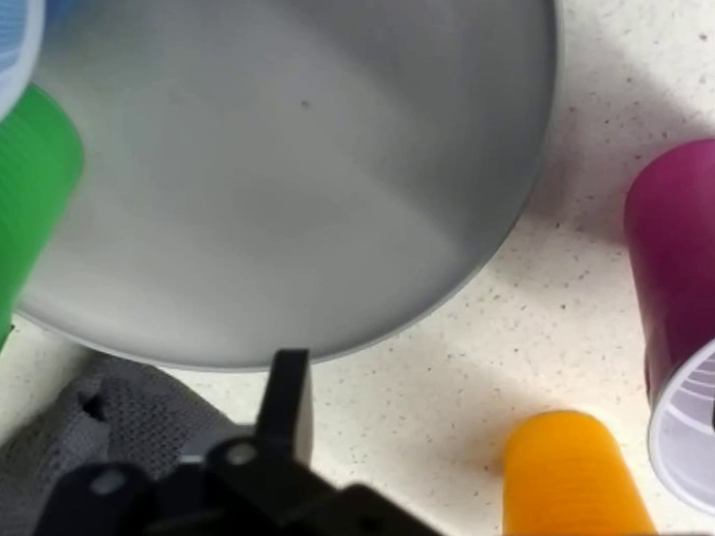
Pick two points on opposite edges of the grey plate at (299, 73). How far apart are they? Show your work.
True span ≈ 17.3 cm
Edges: (87, 148), (541, 148)
Apparent span = 541 - 87 = 454 px
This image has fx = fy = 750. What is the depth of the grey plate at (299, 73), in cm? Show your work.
Depth = focal length · true span / apparent span = 750 · 17.3 / 454 = 28.6 cm
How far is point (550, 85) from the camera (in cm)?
25.8
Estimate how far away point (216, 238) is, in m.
0.32
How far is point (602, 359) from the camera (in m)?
0.35
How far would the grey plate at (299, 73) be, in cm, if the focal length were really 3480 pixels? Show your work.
Depth = focal length · true span / apparent span = 3480 · 17.3 / 454 = 132.6 cm
